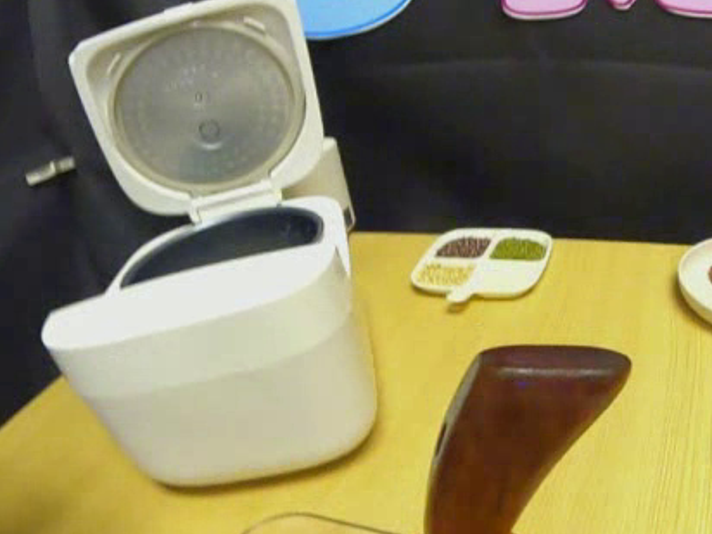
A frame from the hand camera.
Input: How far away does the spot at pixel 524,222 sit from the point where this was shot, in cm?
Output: 81.4
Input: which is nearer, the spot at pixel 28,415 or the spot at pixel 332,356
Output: spot at pixel 332,356
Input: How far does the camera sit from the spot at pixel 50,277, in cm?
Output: 104.9
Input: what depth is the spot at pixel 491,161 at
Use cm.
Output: 78.7
